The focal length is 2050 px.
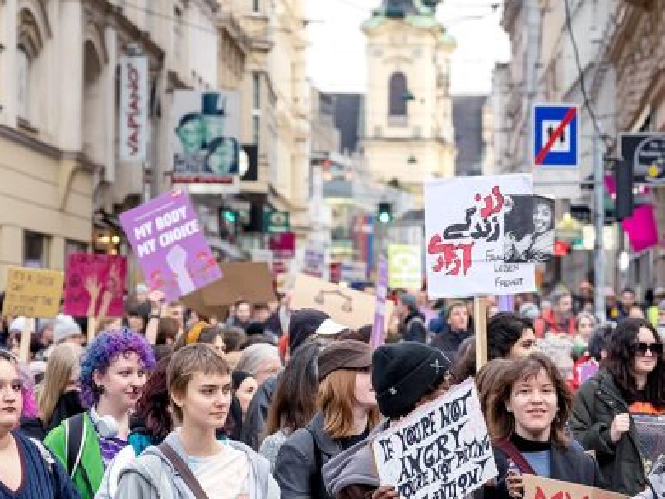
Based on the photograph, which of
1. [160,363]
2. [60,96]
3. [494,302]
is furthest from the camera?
[60,96]

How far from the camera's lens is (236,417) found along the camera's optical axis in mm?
9953

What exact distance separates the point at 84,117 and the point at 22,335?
23473 millimetres

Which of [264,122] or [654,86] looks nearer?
[654,86]

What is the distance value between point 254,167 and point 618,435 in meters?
48.4

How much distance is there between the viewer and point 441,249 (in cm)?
1027

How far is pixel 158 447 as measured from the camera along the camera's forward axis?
22.1 feet

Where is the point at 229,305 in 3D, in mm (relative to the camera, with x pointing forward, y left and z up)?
(21625, 1081, -589)

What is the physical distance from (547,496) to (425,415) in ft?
3.80

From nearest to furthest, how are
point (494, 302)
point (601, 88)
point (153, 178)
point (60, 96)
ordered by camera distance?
1. point (494, 302)
2. point (60, 96)
3. point (153, 178)
4. point (601, 88)

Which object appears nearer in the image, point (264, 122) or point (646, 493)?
point (646, 493)

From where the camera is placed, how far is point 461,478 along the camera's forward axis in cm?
625

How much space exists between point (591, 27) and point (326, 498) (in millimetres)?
57296

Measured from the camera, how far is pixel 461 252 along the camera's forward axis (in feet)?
33.8

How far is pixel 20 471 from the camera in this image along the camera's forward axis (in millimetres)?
6665

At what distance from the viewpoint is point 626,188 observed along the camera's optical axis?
76.4 ft

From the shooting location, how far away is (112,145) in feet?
134

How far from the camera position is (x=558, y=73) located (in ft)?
243

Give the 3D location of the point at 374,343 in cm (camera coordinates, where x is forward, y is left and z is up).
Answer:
(1330, -27, -61)

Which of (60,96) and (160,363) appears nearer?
(160,363)

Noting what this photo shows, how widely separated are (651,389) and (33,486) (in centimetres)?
382

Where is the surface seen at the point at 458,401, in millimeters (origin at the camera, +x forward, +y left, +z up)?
(6283, -387, -465)

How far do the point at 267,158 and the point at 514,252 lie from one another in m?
63.4
